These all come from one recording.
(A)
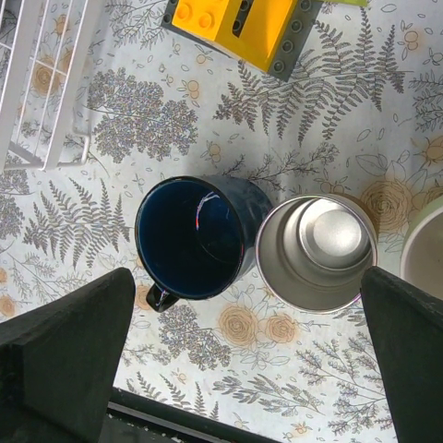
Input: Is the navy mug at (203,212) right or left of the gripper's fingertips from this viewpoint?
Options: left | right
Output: left
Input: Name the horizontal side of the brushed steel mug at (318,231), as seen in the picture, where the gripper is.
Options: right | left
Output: left
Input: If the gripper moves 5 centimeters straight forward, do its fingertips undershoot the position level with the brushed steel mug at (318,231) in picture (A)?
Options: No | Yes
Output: Yes
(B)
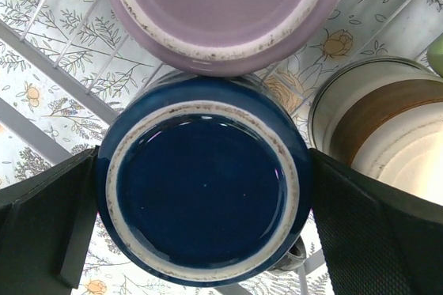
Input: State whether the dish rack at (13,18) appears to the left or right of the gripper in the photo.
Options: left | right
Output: left
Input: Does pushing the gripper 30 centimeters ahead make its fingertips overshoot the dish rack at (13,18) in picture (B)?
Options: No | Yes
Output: Yes
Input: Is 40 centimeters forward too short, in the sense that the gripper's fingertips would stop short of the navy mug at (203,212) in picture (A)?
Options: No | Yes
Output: No
